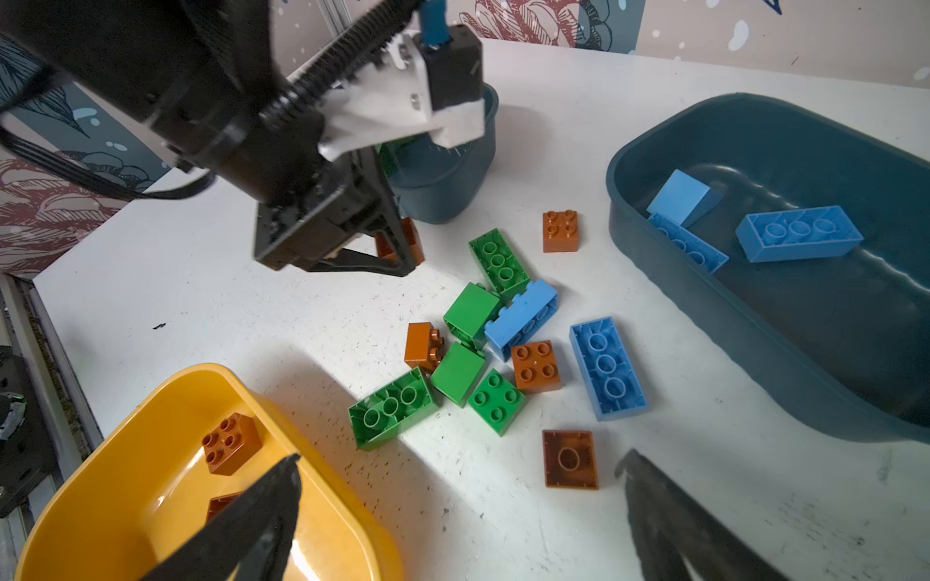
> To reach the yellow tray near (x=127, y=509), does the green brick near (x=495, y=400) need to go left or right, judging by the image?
Left.
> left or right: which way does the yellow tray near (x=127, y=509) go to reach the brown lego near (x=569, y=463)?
Right.
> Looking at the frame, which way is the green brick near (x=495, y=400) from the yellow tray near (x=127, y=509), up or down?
Up.
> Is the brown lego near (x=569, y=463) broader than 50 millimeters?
No.
